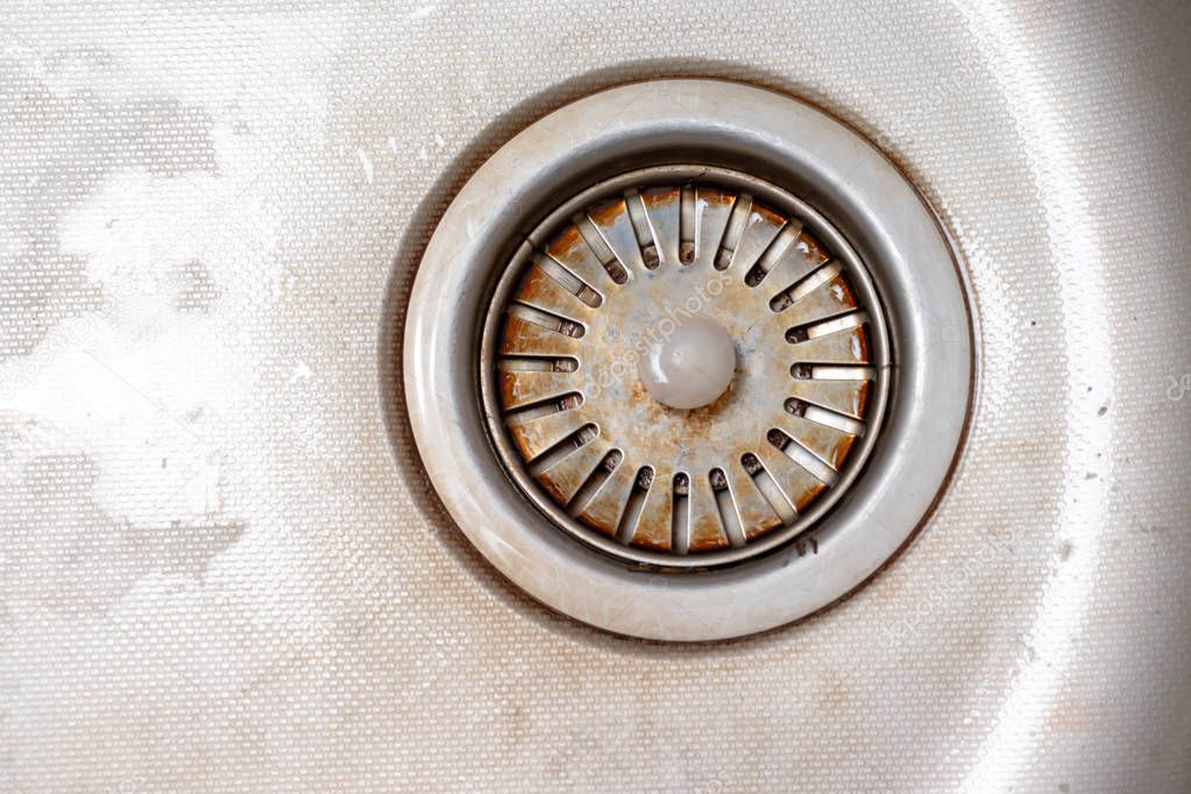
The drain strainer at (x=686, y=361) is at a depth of 24.4 centimeters.
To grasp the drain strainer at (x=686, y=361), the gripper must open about 11.3 centimeters.
